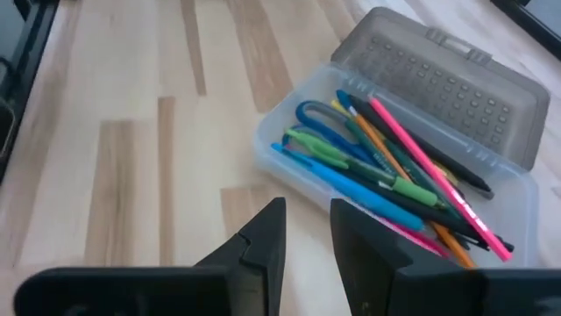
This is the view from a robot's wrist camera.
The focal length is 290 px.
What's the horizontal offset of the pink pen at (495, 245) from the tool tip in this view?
14.2 cm right to line up with the pink pen at (495, 245).

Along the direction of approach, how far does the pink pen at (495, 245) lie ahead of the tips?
Around 7.1 cm to go.

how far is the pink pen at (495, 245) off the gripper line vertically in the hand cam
Nudge it 7.1 cm down.

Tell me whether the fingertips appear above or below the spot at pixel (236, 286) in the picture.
In the picture, the fingertips are above the spot at pixel (236, 286).

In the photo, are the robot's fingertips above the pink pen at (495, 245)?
Yes.

